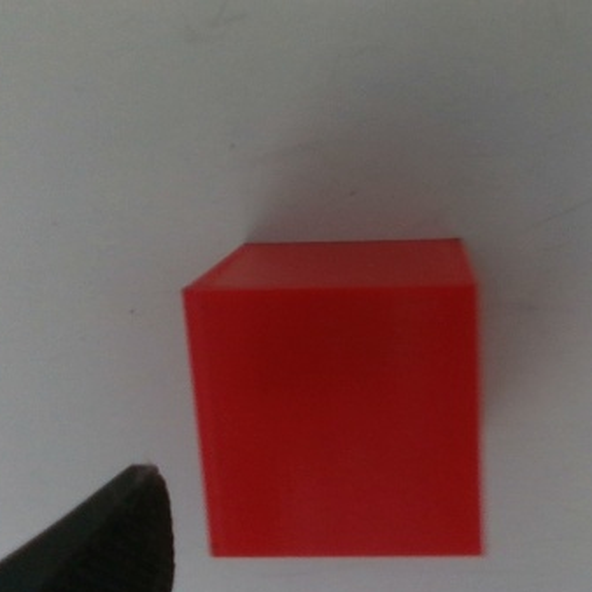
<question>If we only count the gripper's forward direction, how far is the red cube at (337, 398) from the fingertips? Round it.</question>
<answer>1 in forward.</answer>
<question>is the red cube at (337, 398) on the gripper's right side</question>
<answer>No.</answer>
